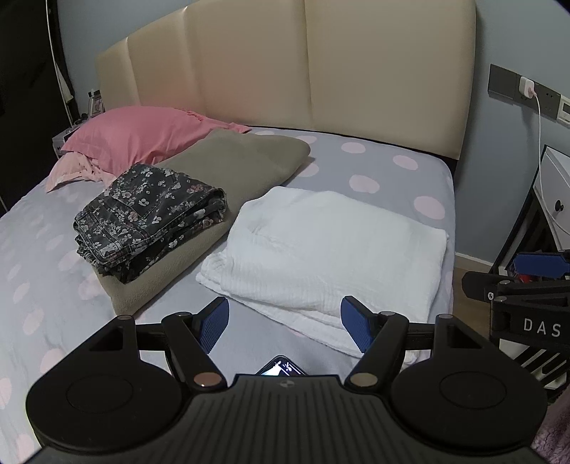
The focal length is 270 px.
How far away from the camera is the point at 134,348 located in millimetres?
68

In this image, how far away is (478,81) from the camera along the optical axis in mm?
504

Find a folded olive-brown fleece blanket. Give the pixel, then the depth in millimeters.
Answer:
(228, 171), 511 millimeters

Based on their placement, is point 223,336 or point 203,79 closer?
point 223,336

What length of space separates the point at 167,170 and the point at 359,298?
423 millimetres

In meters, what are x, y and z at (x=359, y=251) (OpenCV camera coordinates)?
(0.101, 0.018, 0.355)

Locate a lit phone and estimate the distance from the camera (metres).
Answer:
[281, 368], 0.271 metres

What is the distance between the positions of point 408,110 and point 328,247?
51.5 cm

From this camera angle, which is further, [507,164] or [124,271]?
[507,164]

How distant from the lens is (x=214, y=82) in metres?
0.827

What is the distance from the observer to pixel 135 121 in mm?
688

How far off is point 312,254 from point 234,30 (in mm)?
780

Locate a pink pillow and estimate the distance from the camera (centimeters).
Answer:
(143, 139), 64.5 centimeters

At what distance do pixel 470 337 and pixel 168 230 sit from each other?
401 mm

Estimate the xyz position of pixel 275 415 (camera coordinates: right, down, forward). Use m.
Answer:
(-0.002, 0.038, 0.048)

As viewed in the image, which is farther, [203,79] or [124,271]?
[203,79]

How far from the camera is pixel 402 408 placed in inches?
1.83

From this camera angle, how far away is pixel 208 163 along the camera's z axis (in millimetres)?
529

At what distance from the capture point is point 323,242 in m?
0.376

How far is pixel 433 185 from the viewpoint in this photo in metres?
0.540
